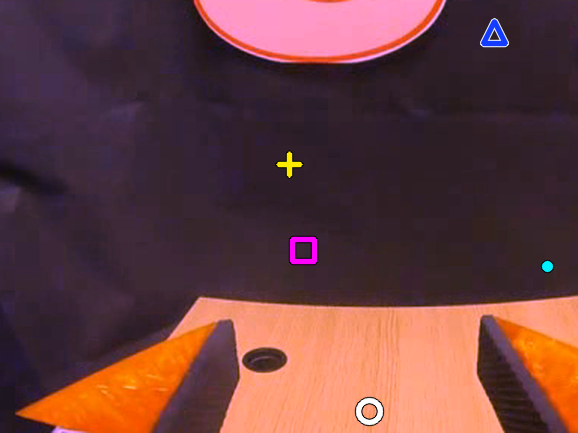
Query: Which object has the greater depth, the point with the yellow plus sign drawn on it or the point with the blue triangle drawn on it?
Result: The point with the yellow plus sign drawn on it.
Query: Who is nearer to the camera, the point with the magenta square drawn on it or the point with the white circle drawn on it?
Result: The point with the white circle drawn on it.
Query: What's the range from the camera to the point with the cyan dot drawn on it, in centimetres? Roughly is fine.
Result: Approx. 58 cm.
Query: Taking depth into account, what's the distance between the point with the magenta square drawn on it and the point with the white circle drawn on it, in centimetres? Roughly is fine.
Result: Approx. 25 cm.
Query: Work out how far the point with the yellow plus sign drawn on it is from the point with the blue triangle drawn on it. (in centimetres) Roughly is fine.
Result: Approx. 29 cm.
